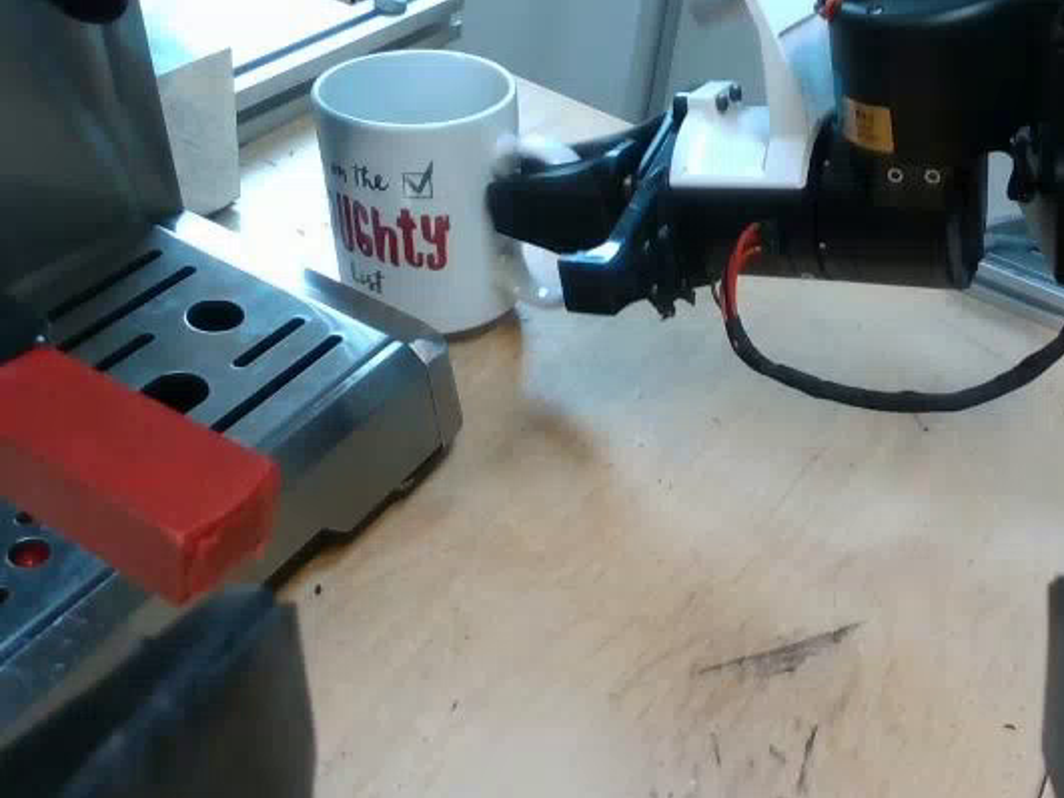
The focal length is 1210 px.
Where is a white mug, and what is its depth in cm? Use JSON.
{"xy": [415, 215], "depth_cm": 47.2}
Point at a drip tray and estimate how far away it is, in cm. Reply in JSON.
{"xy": [273, 365], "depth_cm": 40.9}
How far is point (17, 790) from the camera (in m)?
0.080
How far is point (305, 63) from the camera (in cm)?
64.1
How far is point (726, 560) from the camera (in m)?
0.456
